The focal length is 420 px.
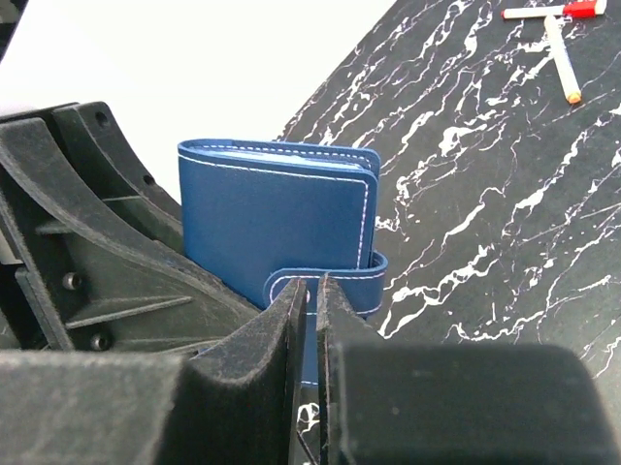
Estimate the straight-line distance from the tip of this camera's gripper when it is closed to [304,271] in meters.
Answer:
0.011

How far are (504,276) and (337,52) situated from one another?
449mm

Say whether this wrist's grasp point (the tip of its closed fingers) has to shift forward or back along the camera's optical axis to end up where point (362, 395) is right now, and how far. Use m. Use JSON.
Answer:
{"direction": "back", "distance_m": 0.113}

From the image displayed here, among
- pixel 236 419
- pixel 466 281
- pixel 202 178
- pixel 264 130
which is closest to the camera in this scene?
pixel 236 419

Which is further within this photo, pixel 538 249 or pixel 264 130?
pixel 264 130

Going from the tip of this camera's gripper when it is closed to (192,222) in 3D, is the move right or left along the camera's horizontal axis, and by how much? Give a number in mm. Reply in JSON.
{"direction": "left", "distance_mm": 45}

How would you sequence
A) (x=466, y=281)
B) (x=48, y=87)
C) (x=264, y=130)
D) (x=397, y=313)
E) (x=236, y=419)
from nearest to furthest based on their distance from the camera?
(x=236, y=419)
(x=466, y=281)
(x=397, y=313)
(x=48, y=87)
(x=264, y=130)

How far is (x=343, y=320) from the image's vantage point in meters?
0.099

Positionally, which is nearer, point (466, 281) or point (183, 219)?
point (183, 219)

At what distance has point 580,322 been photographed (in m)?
0.341

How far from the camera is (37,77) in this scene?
0.520 metres

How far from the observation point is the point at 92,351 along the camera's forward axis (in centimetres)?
17.6

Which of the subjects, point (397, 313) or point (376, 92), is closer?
point (397, 313)

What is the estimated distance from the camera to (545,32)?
468mm

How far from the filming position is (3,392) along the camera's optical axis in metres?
0.033

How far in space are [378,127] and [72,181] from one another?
17.87 inches

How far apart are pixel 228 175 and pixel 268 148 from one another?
18 millimetres

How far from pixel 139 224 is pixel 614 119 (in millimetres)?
433

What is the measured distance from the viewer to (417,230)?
46.5cm

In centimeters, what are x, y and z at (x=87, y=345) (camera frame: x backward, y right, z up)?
(-17.3, -9.0, -4.6)

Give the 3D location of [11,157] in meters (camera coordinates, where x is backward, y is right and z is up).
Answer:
(-0.141, -0.097, 0.024)

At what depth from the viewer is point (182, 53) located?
22.97 inches

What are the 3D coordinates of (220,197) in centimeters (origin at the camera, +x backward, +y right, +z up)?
(-15.5, -3.2, 1.3)

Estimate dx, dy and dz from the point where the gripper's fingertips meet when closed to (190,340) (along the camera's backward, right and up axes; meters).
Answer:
(-0.030, -0.050, -0.026)

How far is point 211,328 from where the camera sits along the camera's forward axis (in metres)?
0.177

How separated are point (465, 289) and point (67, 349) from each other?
346mm

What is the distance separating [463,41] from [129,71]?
17.21 inches
